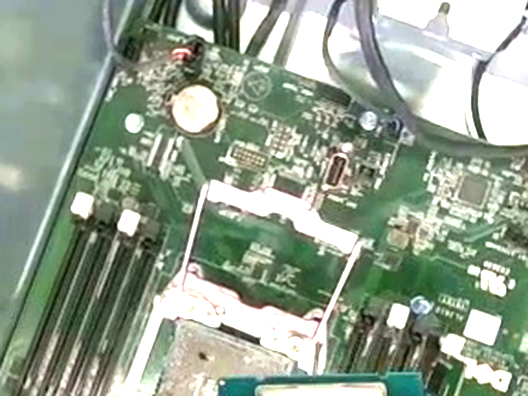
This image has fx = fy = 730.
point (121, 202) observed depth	31.2 centimetres
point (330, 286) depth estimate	30.6 centimetres
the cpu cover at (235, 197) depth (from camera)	27.3 centimetres
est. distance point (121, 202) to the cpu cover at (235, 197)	6.3 centimetres
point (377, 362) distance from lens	29.7 centimetres
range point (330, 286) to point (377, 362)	3.6 centimetres
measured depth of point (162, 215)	31.1 centimetres
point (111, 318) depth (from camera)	30.8 centimetres
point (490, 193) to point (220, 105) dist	12.0 centimetres
